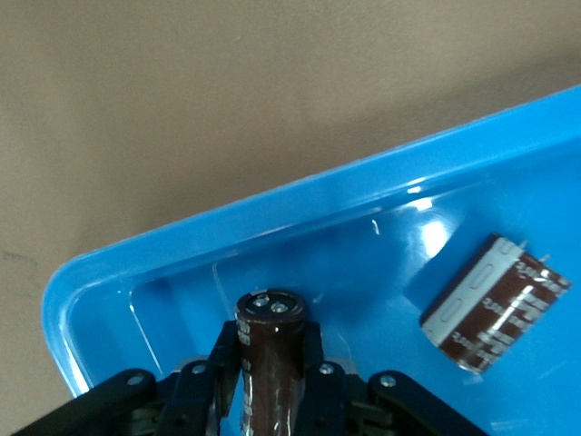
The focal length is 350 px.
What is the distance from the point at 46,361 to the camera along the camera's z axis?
195 mm

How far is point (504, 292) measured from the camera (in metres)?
0.119

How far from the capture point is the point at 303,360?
142mm

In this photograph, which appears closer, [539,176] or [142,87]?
[539,176]

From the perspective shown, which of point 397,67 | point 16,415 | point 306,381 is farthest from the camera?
point 16,415

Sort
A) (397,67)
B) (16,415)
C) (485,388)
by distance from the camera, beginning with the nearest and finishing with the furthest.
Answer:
(397,67)
(485,388)
(16,415)

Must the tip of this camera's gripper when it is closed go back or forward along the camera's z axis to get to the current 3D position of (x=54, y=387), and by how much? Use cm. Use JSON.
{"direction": "forward", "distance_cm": 3.5}

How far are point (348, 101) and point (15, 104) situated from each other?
6.01 inches

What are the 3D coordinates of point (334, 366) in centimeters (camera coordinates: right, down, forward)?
(1.4, 4.9, 12.0)

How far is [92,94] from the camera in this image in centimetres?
15.5

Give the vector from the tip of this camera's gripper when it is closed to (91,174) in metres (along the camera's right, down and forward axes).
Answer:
(-0.085, -0.084, 0.000)

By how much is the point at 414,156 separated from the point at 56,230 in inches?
6.74

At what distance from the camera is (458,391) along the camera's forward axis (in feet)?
0.516

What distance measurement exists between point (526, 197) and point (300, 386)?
11.5cm

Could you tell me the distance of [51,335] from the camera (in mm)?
150

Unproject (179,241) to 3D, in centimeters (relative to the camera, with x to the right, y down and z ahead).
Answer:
(-4.0, 0.7, 12.4)

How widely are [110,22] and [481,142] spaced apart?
15.2cm

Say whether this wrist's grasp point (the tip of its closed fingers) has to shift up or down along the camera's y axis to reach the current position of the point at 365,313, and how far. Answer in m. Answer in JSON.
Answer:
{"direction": "up", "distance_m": 0.022}

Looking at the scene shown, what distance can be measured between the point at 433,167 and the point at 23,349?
0.231 metres

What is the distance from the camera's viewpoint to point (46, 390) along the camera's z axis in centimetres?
20.1

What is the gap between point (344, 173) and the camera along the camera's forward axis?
11.2 cm

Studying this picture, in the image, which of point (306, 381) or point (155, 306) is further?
point (155, 306)

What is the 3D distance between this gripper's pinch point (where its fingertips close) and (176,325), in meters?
0.049

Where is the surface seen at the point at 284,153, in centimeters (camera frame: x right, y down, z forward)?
(-0.4, -2.9, 14.8)

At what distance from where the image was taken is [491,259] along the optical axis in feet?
0.403

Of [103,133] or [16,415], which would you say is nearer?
[103,133]

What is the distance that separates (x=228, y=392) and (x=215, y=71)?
0.419 feet
